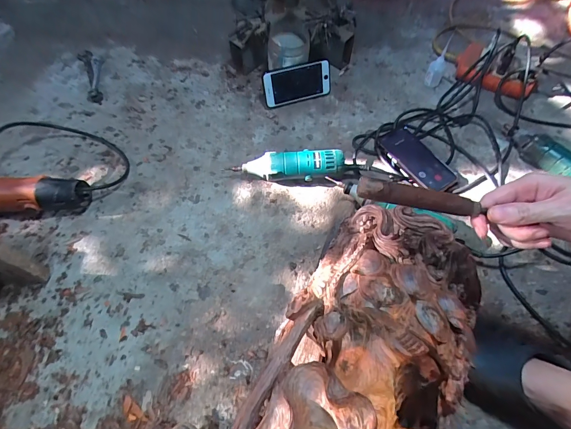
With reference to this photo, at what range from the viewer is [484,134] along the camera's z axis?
0.72 meters

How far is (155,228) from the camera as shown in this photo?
0.60 meters

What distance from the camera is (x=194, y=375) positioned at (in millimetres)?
474

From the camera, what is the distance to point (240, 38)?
0.76 meters

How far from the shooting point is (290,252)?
22.50 inches

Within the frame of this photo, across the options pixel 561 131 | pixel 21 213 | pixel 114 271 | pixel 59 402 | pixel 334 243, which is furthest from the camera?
pixel 561 131

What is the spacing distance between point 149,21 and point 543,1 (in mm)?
1154

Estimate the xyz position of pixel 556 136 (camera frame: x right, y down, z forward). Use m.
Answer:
(0.594, -0.171, 0.714)

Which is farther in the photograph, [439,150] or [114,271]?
[439,150]

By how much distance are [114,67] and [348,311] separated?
874 millimetres

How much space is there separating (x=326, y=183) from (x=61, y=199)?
483 mm

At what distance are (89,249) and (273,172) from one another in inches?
13.97

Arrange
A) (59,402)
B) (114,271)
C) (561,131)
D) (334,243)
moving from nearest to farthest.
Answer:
1. (334,243)
2. (59,402)
3. (114,271)
4. (561,131)

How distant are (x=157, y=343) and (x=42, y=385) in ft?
0.54

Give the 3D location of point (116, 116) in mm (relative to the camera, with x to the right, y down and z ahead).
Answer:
(-393, -227, 760)

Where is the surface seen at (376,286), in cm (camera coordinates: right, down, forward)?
(8.8, 7.0, 31.9)

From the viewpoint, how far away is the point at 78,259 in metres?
0.58

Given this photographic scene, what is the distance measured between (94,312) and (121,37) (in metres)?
0.77

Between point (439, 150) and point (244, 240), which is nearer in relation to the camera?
point (244, 240)

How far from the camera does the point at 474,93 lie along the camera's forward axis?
723 mm

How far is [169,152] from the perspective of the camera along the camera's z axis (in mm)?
701

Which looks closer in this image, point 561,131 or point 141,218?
point 141,218

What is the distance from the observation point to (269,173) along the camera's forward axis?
0.62m
